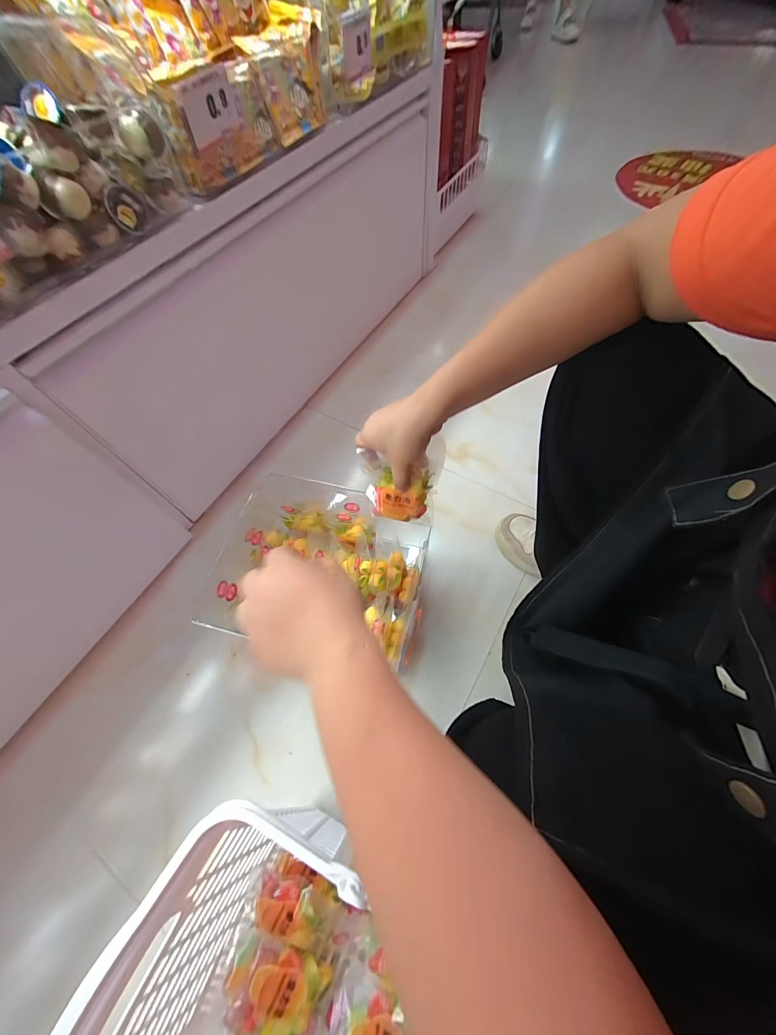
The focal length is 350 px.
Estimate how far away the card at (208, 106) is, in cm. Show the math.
Opposite edges: (196, 73), (222, 137)
Physical size ≈ 8.3 cm
Size in pixels = √((222 − 196)² + (137 − 73)²) = 69 px
Depth = focal length × physical size / size in pixels = 350 × 8.3 / 69 = 42.1 cm
